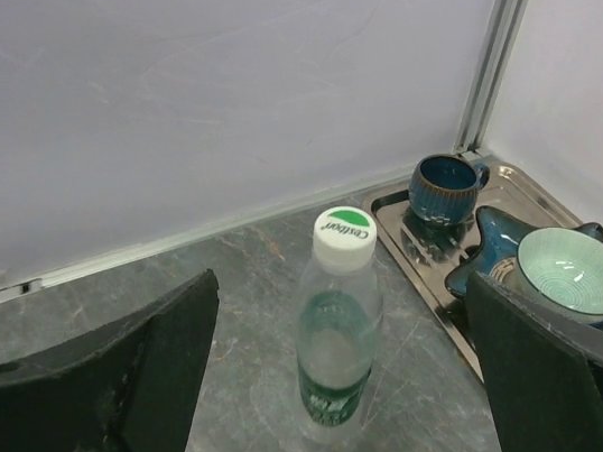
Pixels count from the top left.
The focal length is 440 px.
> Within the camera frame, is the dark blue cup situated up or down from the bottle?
up
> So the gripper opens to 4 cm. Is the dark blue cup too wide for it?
Yes.
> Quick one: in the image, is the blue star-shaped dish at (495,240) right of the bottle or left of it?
right
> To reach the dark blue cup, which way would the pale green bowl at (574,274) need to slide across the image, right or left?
left
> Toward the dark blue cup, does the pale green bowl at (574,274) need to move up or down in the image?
up
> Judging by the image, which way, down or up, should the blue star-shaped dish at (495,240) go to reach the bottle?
down
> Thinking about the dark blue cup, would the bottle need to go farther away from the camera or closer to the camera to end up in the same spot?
farther
